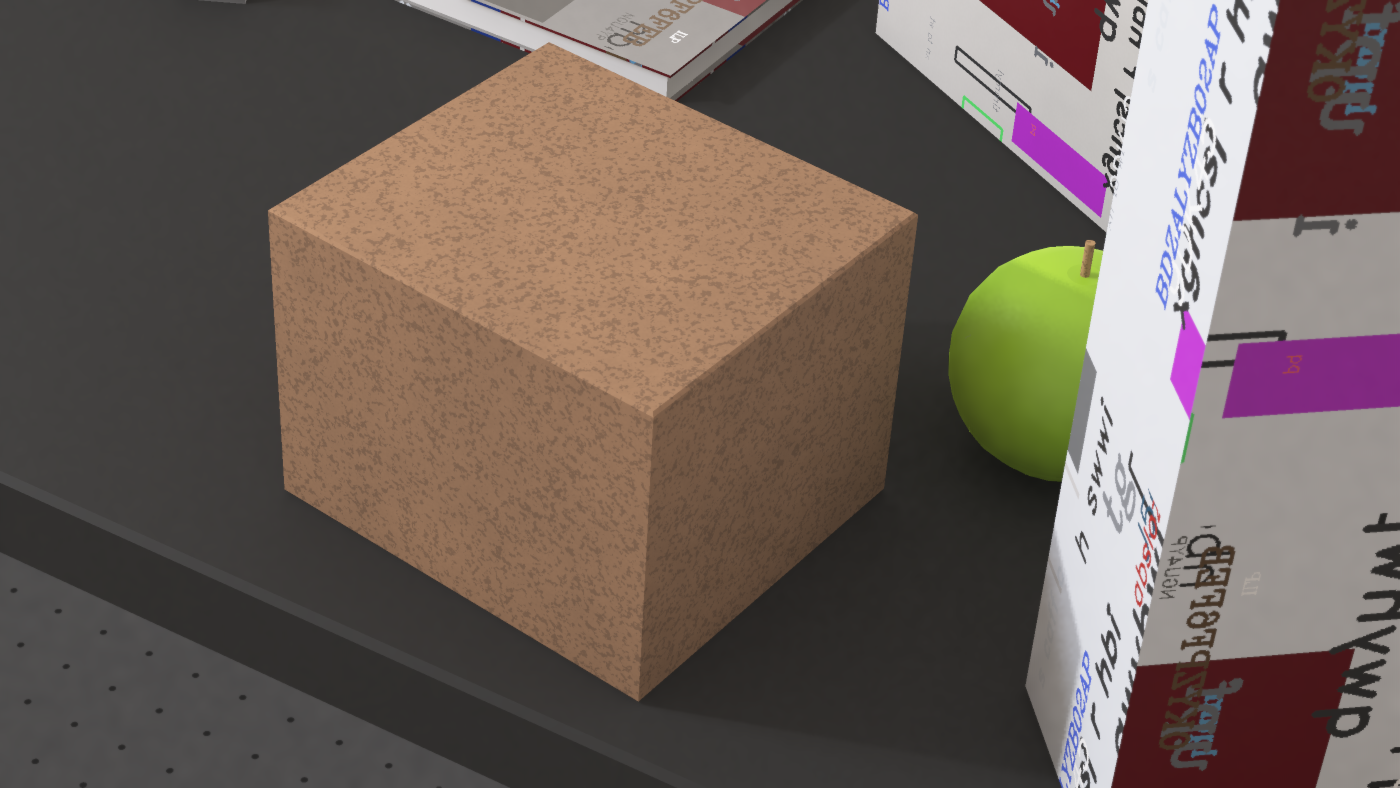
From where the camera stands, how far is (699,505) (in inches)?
24.54

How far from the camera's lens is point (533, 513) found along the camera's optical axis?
63.2 centimetres

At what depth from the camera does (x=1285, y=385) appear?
52.2 cm

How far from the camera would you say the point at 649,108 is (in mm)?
682

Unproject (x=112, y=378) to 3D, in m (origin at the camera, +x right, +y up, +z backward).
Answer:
(-0.159, 0.004, -0.728)

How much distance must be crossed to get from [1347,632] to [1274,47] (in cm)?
15.3

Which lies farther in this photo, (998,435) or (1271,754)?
(998,435)

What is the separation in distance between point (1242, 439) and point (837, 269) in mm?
132

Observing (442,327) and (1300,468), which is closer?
(1300,468)

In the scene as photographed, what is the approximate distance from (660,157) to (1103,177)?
0.186 metres

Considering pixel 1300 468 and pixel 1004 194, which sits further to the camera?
pixel 1004 194

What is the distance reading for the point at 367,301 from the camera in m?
0.632

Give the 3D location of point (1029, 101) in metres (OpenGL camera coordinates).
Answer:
(0.100, 0.089, -0.820)

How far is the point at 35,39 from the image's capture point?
2.817 feet

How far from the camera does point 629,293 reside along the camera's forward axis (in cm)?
62.0

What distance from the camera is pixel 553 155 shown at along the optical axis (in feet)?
2.175

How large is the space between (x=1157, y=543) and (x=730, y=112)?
0.332 meters

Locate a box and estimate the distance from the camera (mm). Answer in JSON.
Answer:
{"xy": [589, 358], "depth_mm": 601}
